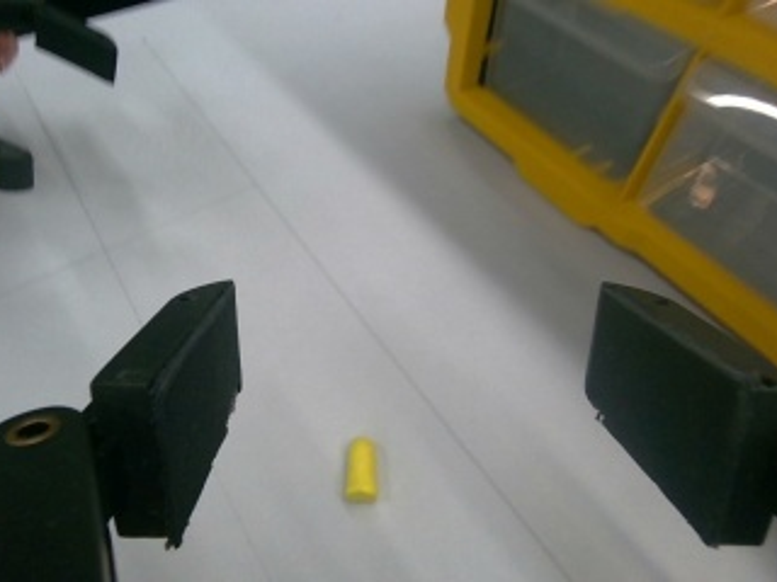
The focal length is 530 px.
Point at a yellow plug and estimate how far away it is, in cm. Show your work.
Position in the image: (363, 471)
Opposite edges: (360, 437), (360, 503)
Size in the image = 503 - 437 = 66 px
True size ≈ 2.5 cm
Distance from the camera = focal length * true size / size in the image = 530 * 2.5 / 66 = 20.1 cm
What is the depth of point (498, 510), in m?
0.209
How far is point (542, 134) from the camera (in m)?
0.302
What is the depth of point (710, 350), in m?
0.074
